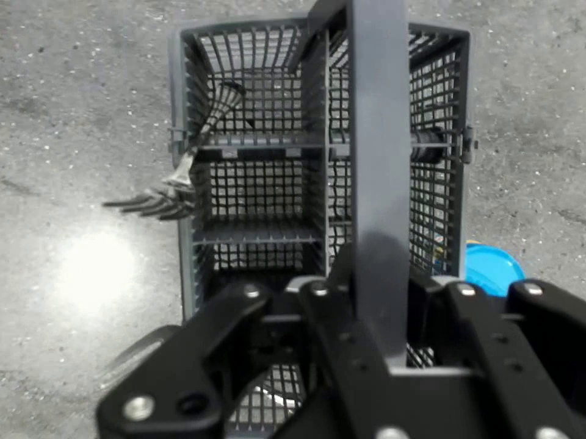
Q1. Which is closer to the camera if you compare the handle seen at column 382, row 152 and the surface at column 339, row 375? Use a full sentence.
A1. Of the two, the handle seen at column 382, row 152 and the surface at column 339, row 375, the one nearest the camera is the surface at column 339, row 375.

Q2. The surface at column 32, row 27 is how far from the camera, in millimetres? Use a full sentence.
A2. The depth of the surface at column 32, row 27 is 381 mm.

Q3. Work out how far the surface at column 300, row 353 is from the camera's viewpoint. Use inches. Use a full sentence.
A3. The distance between the lens and the surface at column 300, row 353 is 4.9 in.

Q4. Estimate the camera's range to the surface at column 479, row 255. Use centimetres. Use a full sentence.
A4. Along the camera's viewing axis, the surface at column 479, row 255 is 34.1 cm out.

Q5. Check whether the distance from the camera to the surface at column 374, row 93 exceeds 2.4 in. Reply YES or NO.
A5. YES.

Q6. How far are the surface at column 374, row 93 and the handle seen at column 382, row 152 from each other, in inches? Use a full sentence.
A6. The vector from the surface at column 374, row 93 to the handle seen at column 382, row 152 has a length of 0.6 in.

